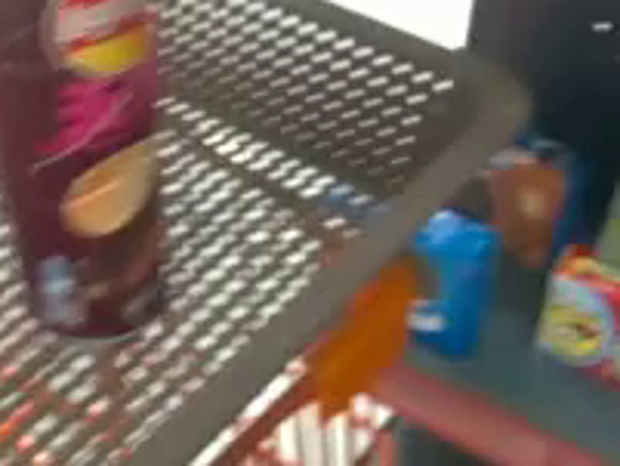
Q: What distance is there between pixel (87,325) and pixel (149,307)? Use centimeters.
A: Approx. 2.8 cm.
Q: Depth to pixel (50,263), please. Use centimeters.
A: Approx. 39.8 cm.
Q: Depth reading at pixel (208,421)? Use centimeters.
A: Approx. 33.6 cm.
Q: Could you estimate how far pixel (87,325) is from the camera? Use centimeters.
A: Approx. 42.7 cm.
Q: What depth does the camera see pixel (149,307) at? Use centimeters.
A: Approx. 43.6 cm.
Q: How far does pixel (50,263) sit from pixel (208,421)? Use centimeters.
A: Approx. 10.7 cm.
